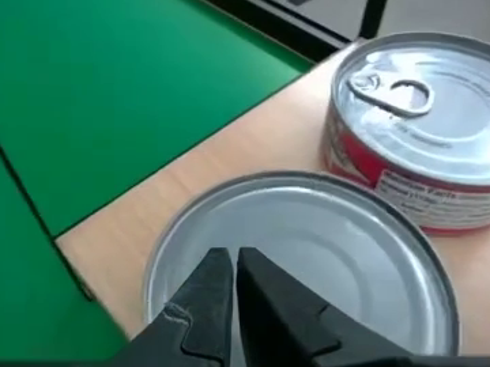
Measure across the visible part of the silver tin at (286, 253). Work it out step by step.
True size ≈ 8.3 cm
Opposite edges: (161, 239), (445, 272)
Size in the image = √((445 − 161)² + (272 − 239)²) = 286 px
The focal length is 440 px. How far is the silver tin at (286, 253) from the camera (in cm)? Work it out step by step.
Distance = focal length × true size ÷ size in the image = 440 × 8.3 ÷ 286 = 12.8 cm
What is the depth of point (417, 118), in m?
0.163
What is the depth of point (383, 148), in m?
0.154
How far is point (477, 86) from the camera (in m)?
0.171
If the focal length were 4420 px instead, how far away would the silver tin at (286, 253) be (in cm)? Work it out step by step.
Distance = focal length × true size ÷ size in the image = 4420 × 8.3 ÷ 286 = 128.3 cm
